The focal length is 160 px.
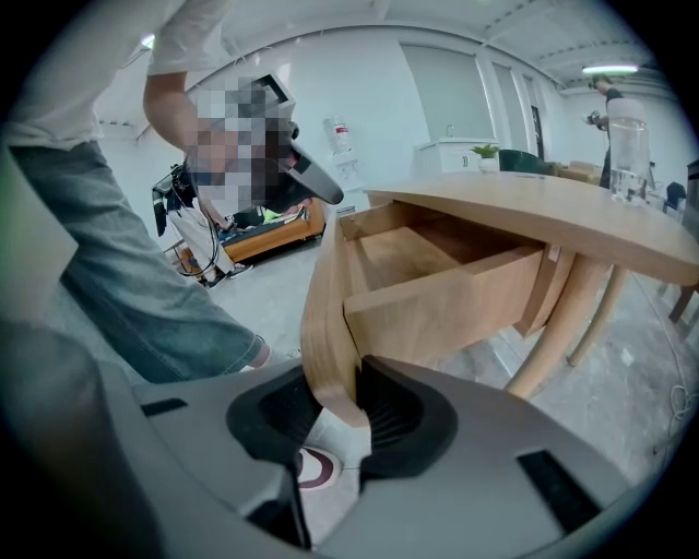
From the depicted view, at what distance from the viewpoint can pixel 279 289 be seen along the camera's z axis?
1060 mm

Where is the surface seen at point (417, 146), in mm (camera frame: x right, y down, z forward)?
(887, -1613, 1649)

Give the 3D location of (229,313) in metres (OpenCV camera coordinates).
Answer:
(-0.770, 0.251, 0.943)

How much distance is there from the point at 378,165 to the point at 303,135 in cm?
97.1

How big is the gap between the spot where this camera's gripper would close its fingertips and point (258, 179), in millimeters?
199

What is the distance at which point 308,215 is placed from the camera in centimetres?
140.5

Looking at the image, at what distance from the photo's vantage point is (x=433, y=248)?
0.758 ft

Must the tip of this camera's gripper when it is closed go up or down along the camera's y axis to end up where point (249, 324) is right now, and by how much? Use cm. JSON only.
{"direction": "down", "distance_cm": 21.1}

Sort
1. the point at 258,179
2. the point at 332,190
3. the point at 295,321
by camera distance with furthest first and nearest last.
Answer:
the point at 295,321, the point at 332,190, the point at 258,179

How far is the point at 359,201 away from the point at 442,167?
1.001 meters

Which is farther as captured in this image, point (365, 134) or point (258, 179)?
point (365, 134)

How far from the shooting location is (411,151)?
1.723 meters

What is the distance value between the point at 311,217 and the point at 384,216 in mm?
1236

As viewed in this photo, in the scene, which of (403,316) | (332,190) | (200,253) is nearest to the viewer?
(403,316)

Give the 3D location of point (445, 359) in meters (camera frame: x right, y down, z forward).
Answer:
(0.286, 0.244, 0.408)

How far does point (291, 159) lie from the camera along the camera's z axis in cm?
16.1

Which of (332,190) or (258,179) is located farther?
(332,190)

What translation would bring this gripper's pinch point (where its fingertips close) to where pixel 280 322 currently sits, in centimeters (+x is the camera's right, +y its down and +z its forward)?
(-31.5, 17.3, 64.5)

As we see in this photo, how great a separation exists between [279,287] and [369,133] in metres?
2.008

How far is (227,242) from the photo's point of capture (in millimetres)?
1495

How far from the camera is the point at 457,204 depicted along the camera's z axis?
0.123m

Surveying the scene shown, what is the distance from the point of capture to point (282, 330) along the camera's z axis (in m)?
0.699

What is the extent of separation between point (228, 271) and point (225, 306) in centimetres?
66.0

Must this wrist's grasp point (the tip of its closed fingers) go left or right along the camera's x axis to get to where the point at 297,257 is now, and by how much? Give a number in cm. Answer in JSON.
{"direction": "left", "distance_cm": 46.6}

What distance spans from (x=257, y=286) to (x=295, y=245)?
2.952 ft

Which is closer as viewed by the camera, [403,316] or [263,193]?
[403,316]

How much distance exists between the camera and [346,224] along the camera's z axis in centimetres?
35.6
